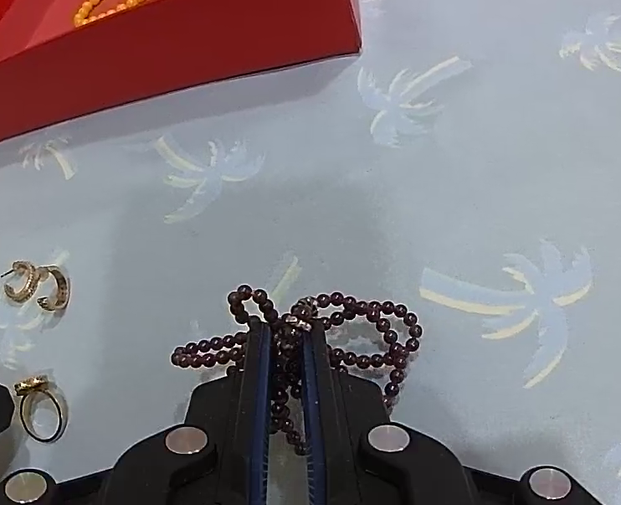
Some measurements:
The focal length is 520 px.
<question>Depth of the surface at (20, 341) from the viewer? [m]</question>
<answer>0.183 meters</answer>
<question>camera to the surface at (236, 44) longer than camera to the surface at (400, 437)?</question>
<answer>yes</answer>
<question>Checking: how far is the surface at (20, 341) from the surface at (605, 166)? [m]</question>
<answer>0.226 meters</answer>
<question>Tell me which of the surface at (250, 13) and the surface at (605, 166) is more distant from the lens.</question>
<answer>the surface at (250, 13)</answer>
